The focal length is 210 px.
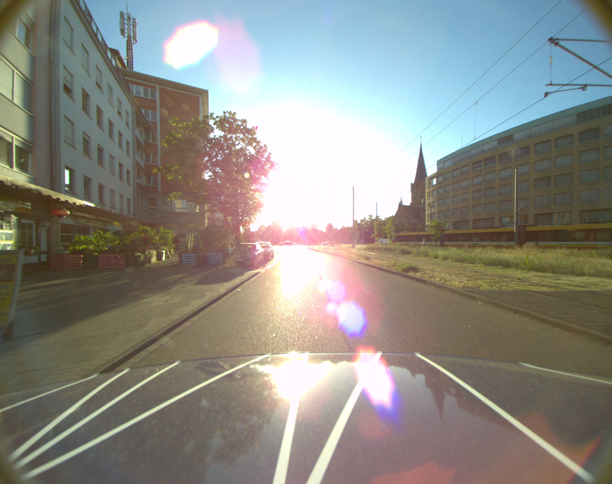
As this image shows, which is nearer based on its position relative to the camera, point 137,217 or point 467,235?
point 137,217

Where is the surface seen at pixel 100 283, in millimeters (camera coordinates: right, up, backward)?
(-8366, -1580, -8721)

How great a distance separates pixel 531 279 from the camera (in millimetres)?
8107

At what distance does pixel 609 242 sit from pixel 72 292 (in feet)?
146

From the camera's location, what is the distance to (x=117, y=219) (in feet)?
61.9

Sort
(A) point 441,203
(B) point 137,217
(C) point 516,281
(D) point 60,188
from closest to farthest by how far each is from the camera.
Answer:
1. (C) point 516,281
2. (D) point 60,188
3. (B) point 137,217
4. (A) point 441,203

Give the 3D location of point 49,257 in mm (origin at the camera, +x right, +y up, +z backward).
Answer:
(-13523, -694, -11293)

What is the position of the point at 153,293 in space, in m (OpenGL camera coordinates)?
(-5.28, -1.67, -7.35)

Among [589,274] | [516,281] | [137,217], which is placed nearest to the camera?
[516,281]

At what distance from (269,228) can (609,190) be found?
249 ft

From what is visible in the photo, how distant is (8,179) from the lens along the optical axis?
29.9 ft

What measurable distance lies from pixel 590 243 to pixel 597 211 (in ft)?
73.9

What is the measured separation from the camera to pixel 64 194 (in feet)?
40.9

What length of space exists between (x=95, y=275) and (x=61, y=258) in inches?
122

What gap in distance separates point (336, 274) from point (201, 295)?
18.9 feet

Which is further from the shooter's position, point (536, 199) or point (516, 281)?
point (536, 199)

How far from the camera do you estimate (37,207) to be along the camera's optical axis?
10.5 meters

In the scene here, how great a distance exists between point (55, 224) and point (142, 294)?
32.0ft

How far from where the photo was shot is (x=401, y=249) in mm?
22269

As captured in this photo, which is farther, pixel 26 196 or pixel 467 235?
pixel 467 235

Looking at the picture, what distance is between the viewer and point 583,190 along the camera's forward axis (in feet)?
126

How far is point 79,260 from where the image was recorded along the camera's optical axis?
11781 mm

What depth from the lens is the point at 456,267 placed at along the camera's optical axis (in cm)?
1167
